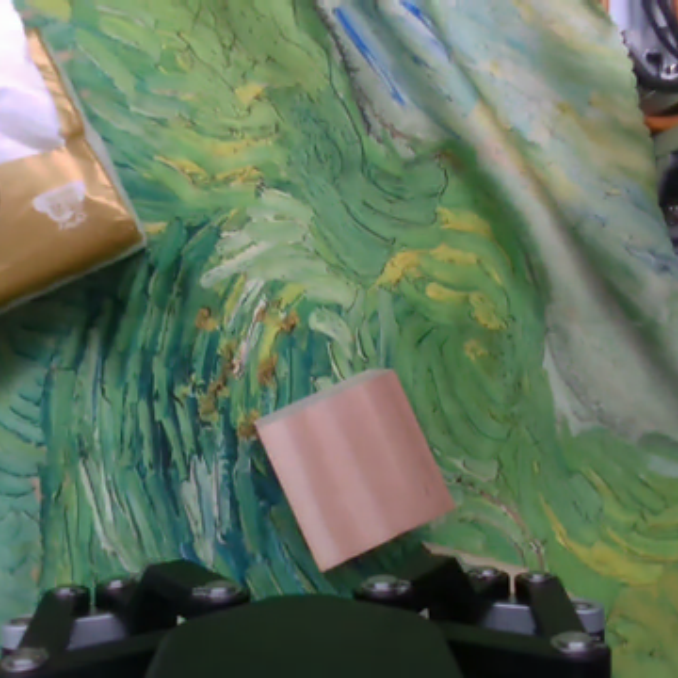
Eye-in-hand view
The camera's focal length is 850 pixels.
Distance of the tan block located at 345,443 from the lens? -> 0.330 m
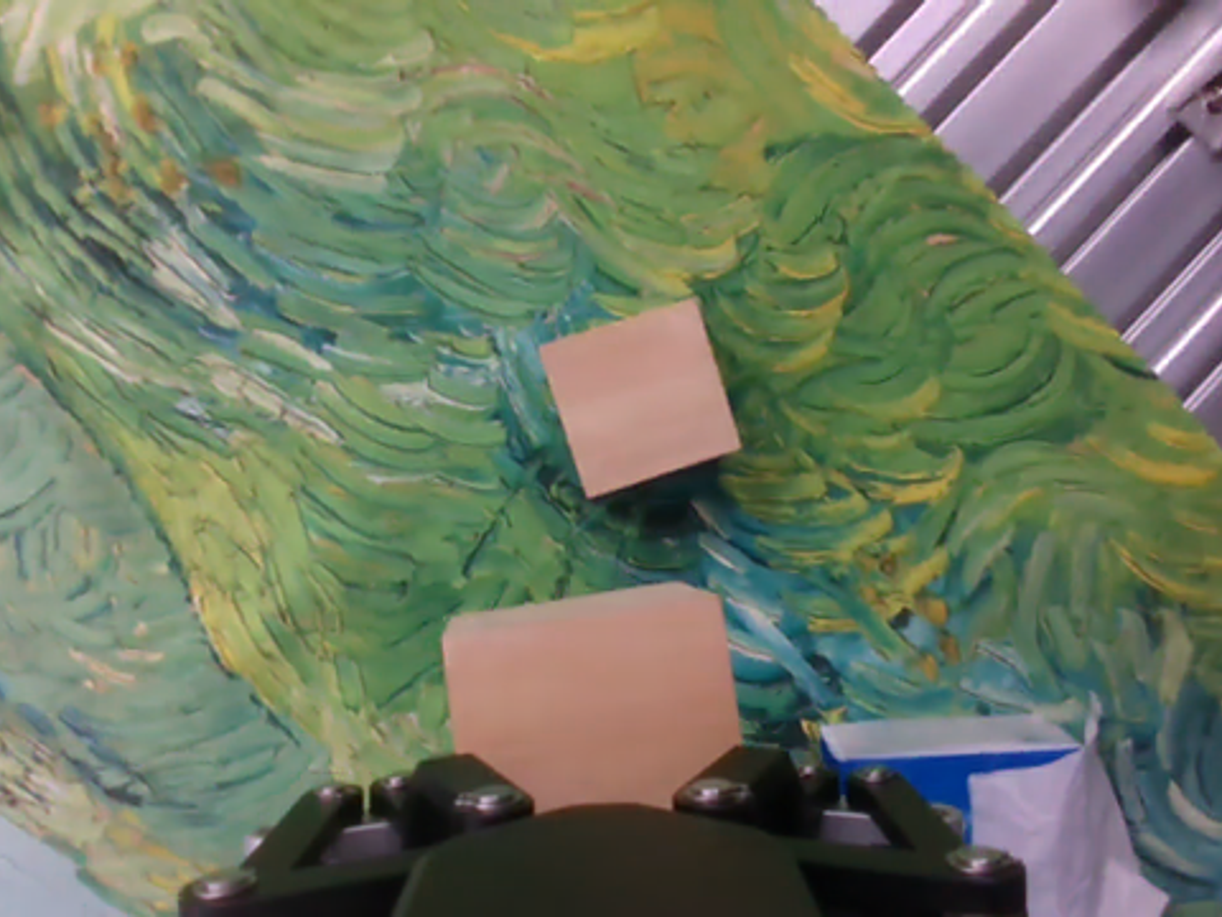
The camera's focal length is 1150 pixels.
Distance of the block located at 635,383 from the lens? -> 0.417 m
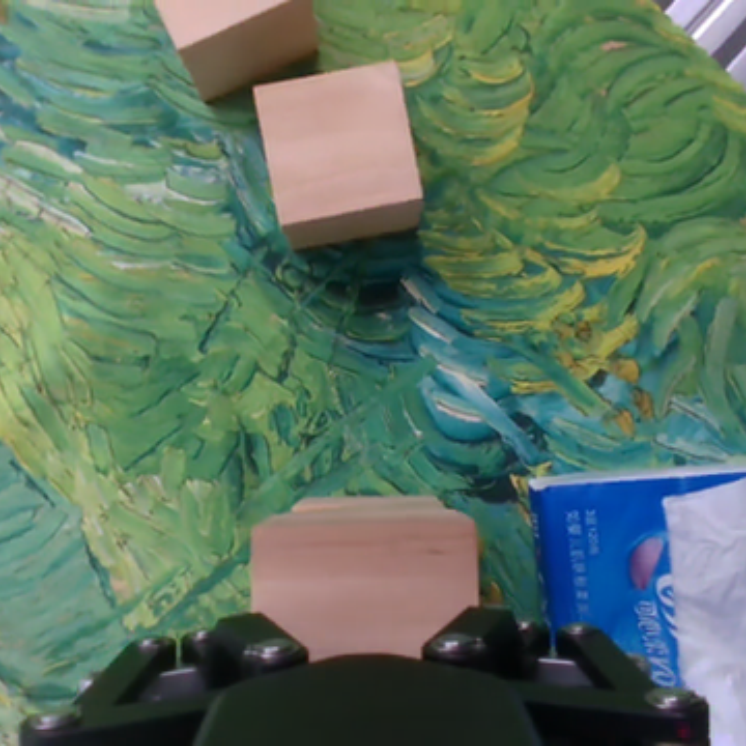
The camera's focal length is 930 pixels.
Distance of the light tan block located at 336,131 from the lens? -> 0.383 m
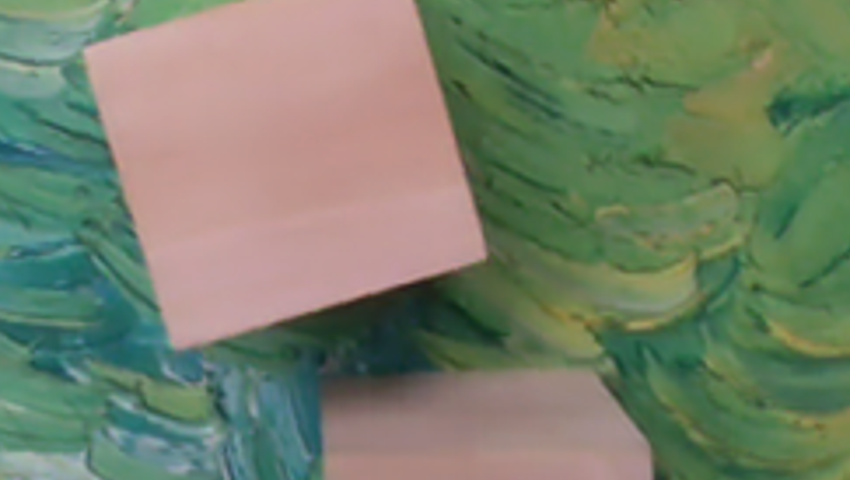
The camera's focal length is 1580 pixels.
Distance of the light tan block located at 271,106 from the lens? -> 0.284 m
